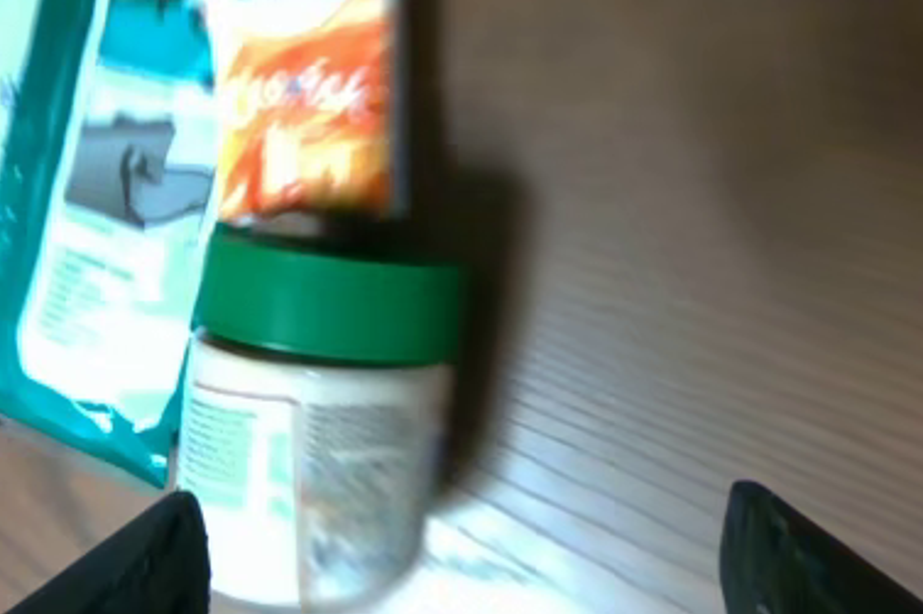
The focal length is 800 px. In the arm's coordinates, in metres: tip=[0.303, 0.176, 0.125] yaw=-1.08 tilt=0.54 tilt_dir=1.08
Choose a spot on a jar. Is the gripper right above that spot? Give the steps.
Jar: pixel (307, 441)
Going straight down, the gripper lands at: (603, 398)
Gap right in the picture ≈ -0.056 m
Gap up in the picture ≈ -0.003 m
Picture right, in the arm's axes = (cos(yaw), sin(yaw)) = (cos(-1.08), sin(-1.08)) = (0.471, -0.882)
Picture up, in the arm's axes = (-sin(yaw), cos(yaw)) = (0.882, 0.471)
Move = gap right × picture right + gap up × picture up = -0.056 × (0.471, -0.882) + (-0.003) × (0.882, 0.471) = (-0.029, 0.048) m
Target = tip + move = (0.303, 0.176) + (-0.029, 0.048) = (0.274, 0.224) m
Distance to move = √((-0.029)² + 0.048²) = 0.056 m
Lined up (within 0.02 m)? 0.056 ≥ 0.02, so no
